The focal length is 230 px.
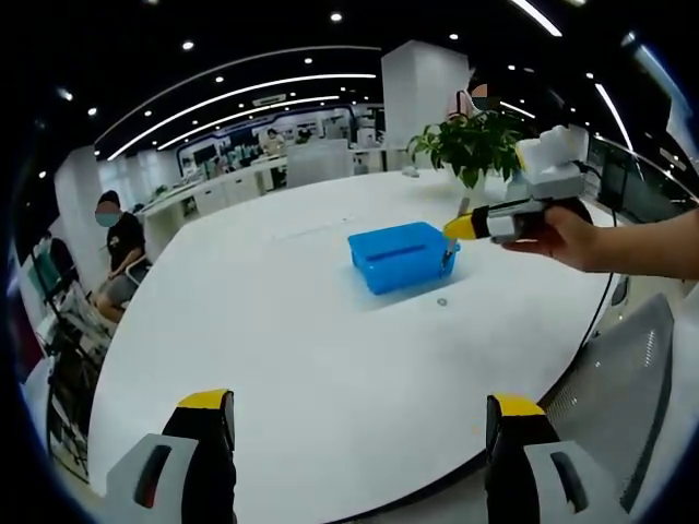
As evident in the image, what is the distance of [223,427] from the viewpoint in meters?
0.066

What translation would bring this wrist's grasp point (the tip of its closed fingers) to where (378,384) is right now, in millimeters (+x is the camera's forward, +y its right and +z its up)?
(128, 16, -60)

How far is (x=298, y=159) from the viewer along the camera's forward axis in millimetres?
1372

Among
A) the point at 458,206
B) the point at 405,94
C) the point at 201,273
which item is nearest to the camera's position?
the point at 201,273

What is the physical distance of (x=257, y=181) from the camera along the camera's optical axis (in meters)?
2.200

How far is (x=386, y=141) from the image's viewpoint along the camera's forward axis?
2.802 m

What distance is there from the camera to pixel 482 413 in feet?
0.641

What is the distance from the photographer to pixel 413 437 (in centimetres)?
18.9

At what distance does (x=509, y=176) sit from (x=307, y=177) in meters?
1.238

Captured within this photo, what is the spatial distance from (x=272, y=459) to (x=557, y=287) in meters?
0.533

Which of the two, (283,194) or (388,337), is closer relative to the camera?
(388,337)

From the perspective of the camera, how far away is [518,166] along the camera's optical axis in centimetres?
58.2

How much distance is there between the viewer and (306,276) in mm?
425

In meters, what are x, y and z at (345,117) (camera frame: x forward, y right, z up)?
(4.074, -0.332, 3.537)

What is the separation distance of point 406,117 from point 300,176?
6.225 ft

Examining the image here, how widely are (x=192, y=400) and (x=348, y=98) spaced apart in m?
5.473

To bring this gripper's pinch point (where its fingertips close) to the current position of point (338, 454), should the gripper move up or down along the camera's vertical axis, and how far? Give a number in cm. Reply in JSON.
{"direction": "down", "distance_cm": 11.4}

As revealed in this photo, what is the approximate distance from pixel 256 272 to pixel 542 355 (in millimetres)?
536

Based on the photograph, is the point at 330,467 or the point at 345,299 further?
the point at 345,299

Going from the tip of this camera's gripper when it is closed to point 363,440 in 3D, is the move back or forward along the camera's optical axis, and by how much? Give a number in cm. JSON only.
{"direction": "forward", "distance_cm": 7.7}

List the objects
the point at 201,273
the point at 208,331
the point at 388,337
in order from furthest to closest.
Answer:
1. the point at 201,273
2. the point at 208,331
3. the point at 388,337

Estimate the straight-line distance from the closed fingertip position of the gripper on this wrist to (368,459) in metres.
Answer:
0.130

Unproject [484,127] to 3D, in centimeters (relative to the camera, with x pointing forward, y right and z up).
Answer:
(51.8, 38.0, 47.3)

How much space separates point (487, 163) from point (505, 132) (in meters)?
0.137

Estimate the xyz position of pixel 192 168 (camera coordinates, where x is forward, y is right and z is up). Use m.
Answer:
(3.348, -3.424, 2.282)

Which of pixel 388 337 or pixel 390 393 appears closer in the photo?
pixel 390 393

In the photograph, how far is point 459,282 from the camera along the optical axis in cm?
37.5
